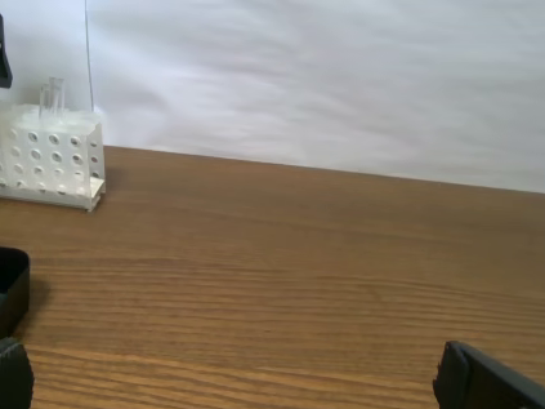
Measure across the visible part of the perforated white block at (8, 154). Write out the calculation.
Actual size ≈ 9.9 cm
Opposite edges: (3, 196), (14, 106)
Size in the image = √((14 − 3)² + (196 − 106)²) = 91 px
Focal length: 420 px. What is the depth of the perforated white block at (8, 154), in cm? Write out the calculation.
Depth = focal length × actual size / size in the image = 420 × 9.9 / 91 = 45.7 cm
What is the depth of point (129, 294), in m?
0.368
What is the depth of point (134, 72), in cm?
57.2
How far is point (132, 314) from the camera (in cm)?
34.8
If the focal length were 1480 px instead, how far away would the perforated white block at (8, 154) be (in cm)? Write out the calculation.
Depth = focal length × actual size / size in the image = 1480 × 9.9 / 91 = 161.0 cm
